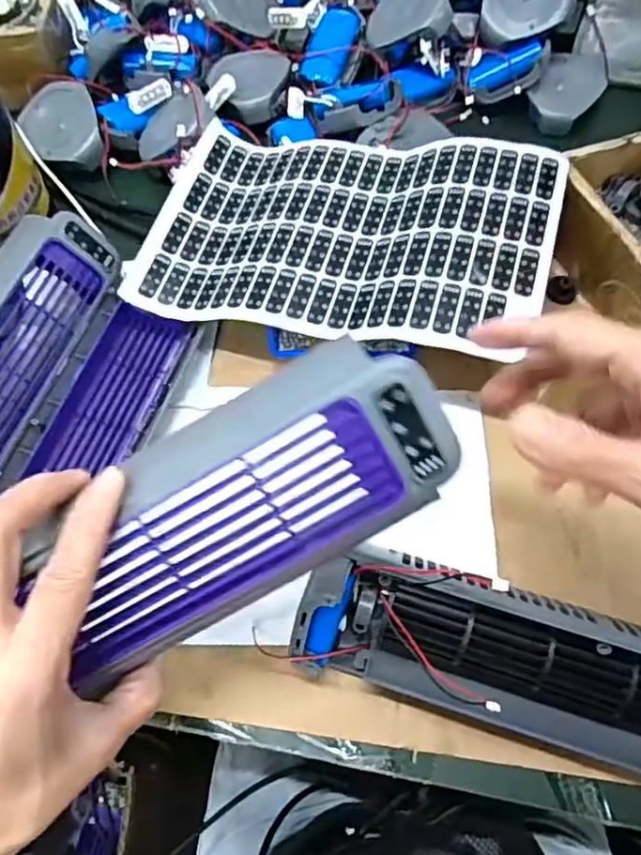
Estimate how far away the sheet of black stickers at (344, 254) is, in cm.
46.4
